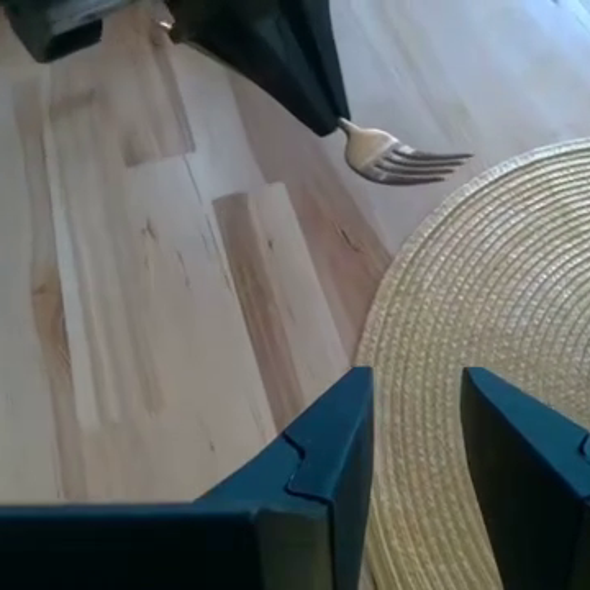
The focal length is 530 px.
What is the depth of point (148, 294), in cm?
28.6
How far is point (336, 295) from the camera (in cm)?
28.9
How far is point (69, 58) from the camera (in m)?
0.366
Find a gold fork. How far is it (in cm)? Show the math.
Position in the image: (384, 161)
Edge pixels: (393, 184), (403, 144)
Size in the image = sqrt((403 - 393)**2 + (184 - 144)**2) = 41 px
Physical size ~ 1.8 cm
Depth = focal length * physical size / size in the image = 530 * 1.8 / 41 = 23.3 cm
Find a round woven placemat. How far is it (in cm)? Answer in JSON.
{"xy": [533, 272], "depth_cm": 30.0}
